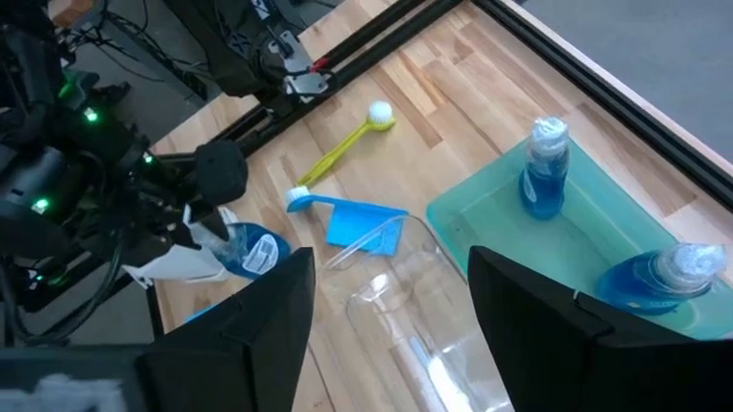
For the fingers to line up with the bottle at (543,175), the hand should shift seventeen centimetres to the right.
The approach depth from the fingertips to the bottle at (543,175) is about twenty-six centimetres.
From the hand's current position, the green tray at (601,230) is to the right.
The forward offset of the green tray from the gripper's fingertips along the gripper's pointing direction is thirty centimetres.
